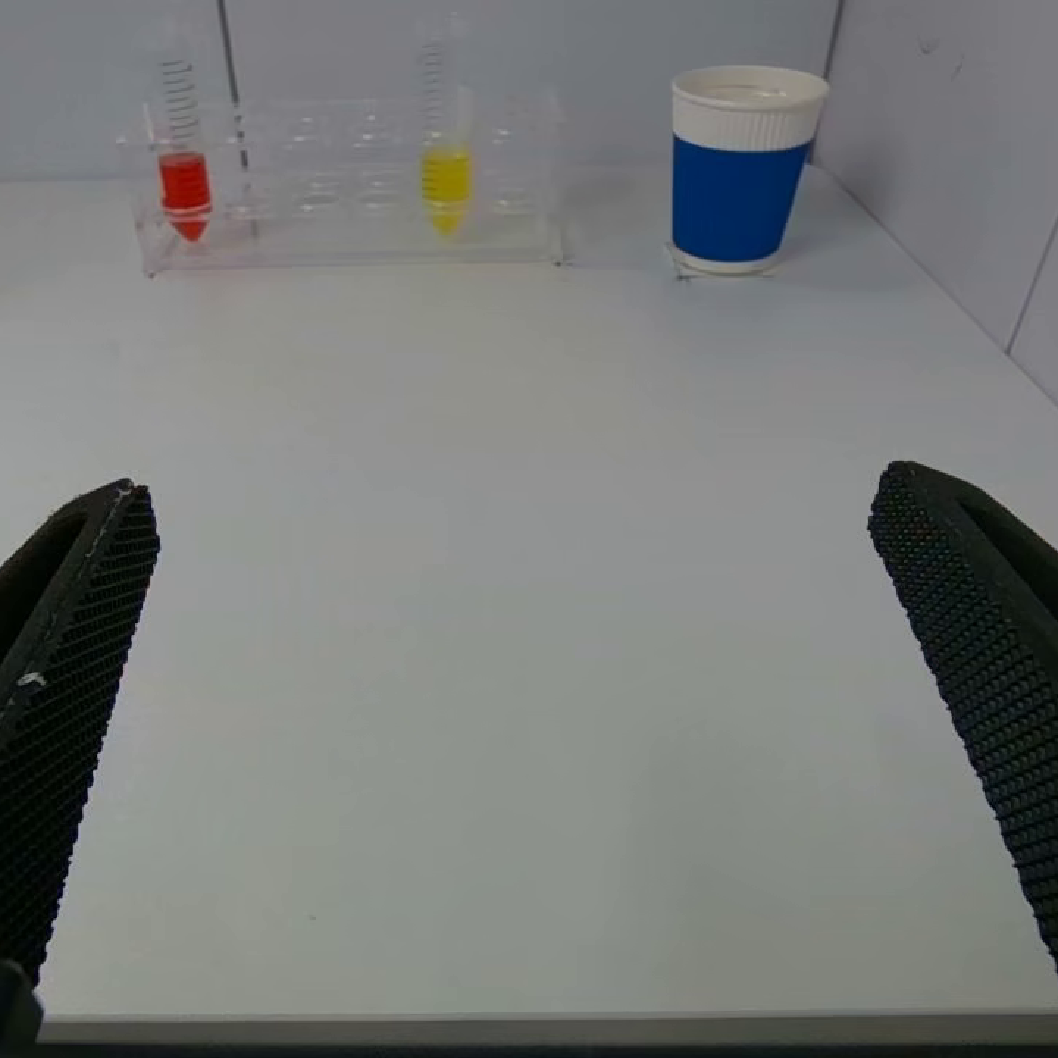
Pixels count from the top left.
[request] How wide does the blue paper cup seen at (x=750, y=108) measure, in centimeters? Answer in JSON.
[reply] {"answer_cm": 6.3}
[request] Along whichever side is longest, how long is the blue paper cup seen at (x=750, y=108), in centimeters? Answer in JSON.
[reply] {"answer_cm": 11.1}
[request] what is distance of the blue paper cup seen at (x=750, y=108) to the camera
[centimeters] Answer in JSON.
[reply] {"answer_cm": 45.6}
